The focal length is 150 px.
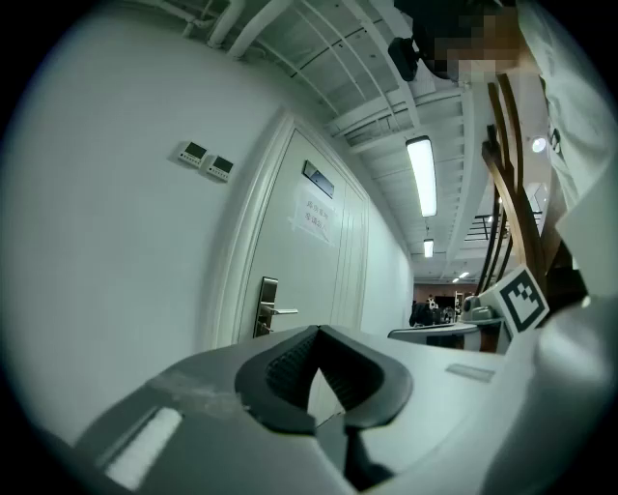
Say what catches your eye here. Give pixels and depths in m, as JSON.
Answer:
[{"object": "lit ceiling lamp", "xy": [422, 175], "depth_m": 1.043}]

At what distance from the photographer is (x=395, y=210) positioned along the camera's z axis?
2.043 metres

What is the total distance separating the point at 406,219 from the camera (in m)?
2.176

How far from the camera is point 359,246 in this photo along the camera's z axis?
1199mm

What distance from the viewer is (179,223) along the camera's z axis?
0.356 m

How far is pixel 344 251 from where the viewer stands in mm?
1023

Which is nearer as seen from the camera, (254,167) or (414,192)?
(254,167)

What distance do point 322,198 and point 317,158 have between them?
0.287m

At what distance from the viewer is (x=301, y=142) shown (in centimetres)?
77.5

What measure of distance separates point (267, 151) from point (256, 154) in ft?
0.205

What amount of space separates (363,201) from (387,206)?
0.928 metres

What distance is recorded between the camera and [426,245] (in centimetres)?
227.7

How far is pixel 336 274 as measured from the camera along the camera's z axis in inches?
37.05

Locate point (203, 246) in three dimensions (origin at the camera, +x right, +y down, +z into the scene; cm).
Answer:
(-35.3, -1.0, 41.2)

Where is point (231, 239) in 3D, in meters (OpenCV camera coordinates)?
(-0.281, -0.035, 0.472)

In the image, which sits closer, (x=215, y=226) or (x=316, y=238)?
(x=215, y=226)

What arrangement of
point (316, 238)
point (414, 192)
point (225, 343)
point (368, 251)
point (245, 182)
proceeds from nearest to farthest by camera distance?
1. point (225, 343)
2. point (245, 182)
3. point (316, 238)
4. point (368, 251)
5. point (414, 192)

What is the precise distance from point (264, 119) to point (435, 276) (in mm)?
5642
